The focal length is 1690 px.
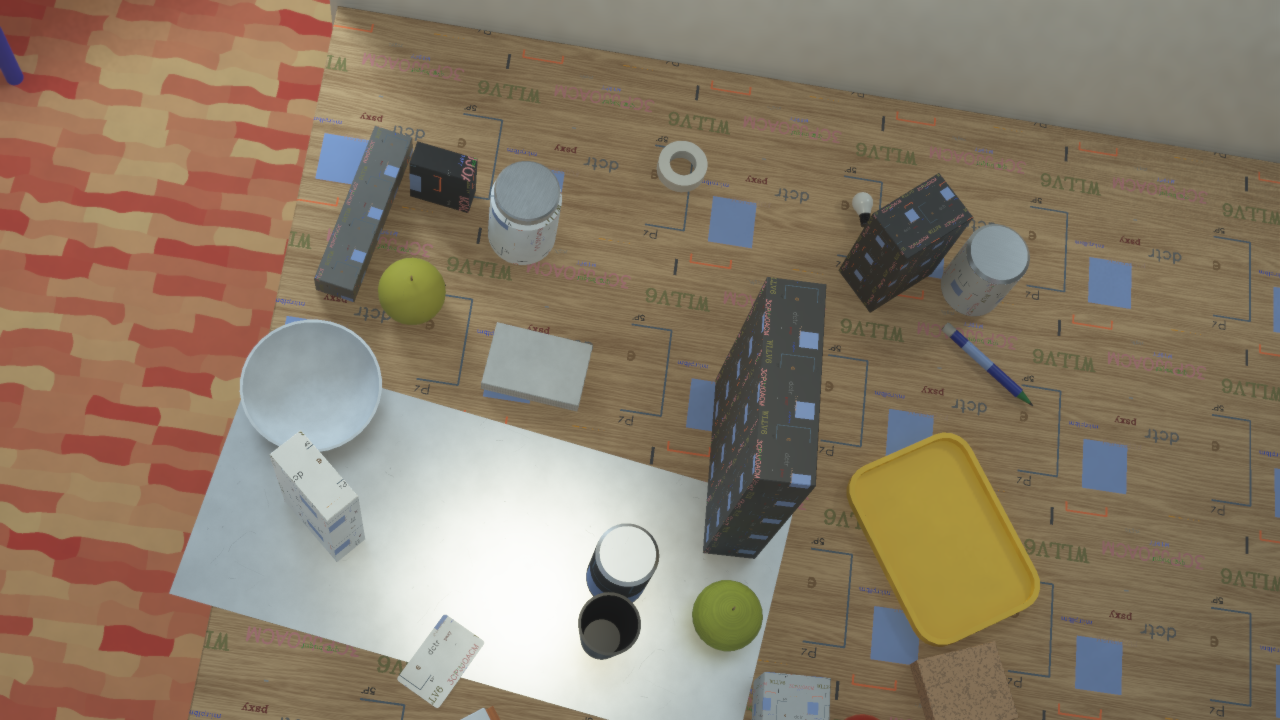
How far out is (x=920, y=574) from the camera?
188.1 cm

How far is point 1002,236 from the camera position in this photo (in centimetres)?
191.0

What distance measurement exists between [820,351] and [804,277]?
1.254 ft

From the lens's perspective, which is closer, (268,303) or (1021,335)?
(1021,335)

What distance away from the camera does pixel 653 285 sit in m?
1.960

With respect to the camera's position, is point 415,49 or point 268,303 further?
point 268,303

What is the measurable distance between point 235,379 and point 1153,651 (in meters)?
1.442

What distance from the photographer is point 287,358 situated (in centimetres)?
186.9

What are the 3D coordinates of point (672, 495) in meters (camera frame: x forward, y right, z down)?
(1.880, 0.036, 0.151)

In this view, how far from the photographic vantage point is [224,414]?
2.606m

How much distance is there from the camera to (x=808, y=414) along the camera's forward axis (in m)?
1.592

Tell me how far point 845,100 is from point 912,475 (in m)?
0.477

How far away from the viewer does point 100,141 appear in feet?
8.952

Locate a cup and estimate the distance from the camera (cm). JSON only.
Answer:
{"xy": [608, 625], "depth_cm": 182.0}

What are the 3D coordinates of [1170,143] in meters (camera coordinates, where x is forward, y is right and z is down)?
(2.107, 0.662, -0.270)

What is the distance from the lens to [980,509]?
1.914 metres

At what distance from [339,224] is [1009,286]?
0.758 meters

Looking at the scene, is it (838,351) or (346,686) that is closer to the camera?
(346,686)
